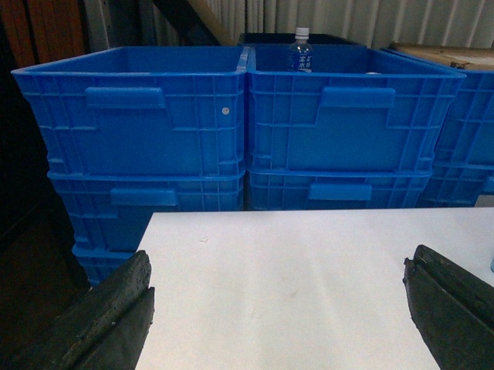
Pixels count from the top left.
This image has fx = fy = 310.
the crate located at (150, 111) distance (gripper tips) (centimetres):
38.9
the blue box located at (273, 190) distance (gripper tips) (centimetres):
43.5
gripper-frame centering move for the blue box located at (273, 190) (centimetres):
right: 3.0; down: 19.8
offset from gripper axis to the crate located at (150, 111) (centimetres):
left: 14.8; down: 5.2
